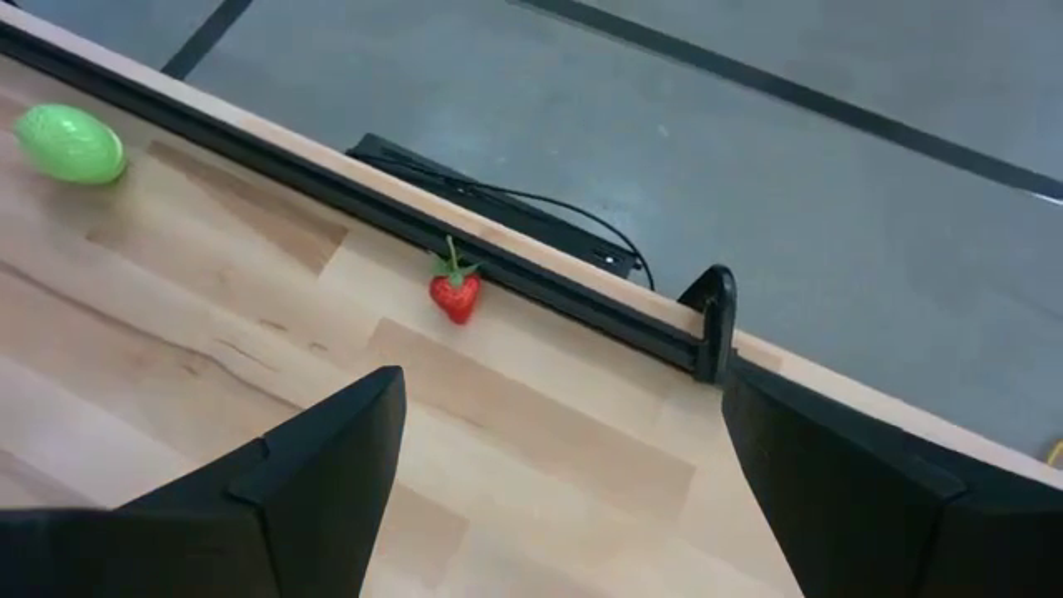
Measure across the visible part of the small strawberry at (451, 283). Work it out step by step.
Real span ≈ 3.4 cm
Edge pixels: (434, 299), (472, 264)
Span in pixels = √((472 - 434)² + (299 - 264)²) = 52 px
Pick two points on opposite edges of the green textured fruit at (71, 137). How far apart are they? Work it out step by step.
Real span ≈ 5.0 cm
Edge pixels: (58, 179), (81, 109)
Span in pixels = √((81 - 58)² + (179 - 109)²) = 74 px
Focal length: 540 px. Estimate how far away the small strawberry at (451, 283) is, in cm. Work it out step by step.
Depth = focal length × real span / span in pixels = 540 × 3.4 / 52 = 35.3 cm
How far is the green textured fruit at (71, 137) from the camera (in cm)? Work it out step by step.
Depth = focal length × real span / span in pixels = 540 × 5.0 / 74 = 36.5 cm
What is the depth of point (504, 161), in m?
1.424
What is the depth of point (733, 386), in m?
0.106
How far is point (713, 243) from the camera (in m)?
1.373
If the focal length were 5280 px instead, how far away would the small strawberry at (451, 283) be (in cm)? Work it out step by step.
Depth = focal length × real span / span in pixels = 5280 × 3.4 / 52 = 345.2 cm
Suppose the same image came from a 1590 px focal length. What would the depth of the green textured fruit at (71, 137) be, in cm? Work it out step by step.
Depth = focal length × real span / span in pixels = 1590 × 5.0 / 74 = 107.4 cm
